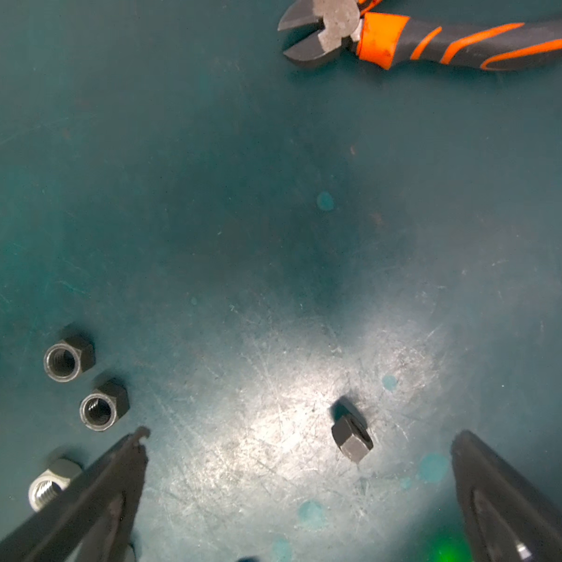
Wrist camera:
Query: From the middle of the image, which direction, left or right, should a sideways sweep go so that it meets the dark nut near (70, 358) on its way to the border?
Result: left
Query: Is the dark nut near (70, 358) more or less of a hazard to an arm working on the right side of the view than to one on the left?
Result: less
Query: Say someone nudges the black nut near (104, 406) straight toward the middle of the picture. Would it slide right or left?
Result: right
